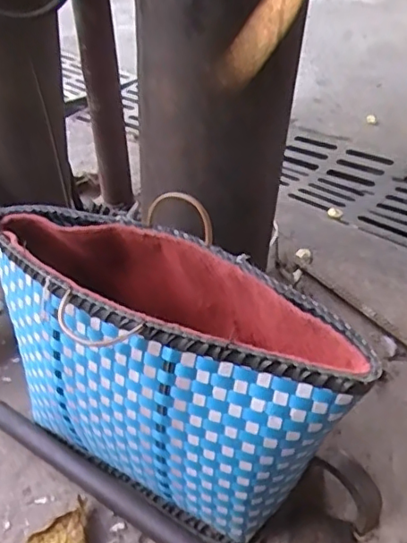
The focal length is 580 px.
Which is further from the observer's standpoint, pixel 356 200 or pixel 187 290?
pixel 356 200

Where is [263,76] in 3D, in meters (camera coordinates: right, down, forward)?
(0.087, -0.287, 0.885)

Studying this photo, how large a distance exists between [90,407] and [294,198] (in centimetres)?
104.4

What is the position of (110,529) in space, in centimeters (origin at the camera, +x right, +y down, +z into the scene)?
(-14.2, 39.4, 85.2)

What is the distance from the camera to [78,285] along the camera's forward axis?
746 millimetres

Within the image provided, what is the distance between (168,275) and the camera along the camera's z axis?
0.898m

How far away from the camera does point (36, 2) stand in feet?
3.118

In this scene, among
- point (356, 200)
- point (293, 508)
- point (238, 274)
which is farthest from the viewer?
point (356, 200)

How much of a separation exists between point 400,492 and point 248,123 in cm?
62.1

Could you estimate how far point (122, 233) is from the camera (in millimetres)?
866

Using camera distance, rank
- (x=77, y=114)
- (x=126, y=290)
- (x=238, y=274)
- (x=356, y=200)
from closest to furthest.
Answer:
(x=238, y=274) < (x=126, y=290) < (x=356, y=200) < (x=77, y=114)

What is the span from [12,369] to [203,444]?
0.555 meters

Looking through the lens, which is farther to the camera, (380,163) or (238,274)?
(380,163)

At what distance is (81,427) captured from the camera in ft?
2.791

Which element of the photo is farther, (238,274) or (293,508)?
(293,508)

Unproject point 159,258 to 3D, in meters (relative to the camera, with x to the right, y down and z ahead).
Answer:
(-0.067, -0.020, 0.872)

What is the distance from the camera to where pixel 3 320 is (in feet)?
4.028

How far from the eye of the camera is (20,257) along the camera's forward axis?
82.6 cm

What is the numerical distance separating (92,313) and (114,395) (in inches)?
4.54

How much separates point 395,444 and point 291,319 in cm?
40.3

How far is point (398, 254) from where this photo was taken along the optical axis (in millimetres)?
1416

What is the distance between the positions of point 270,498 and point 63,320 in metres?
0.370

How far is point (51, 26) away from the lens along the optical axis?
0.956 meters
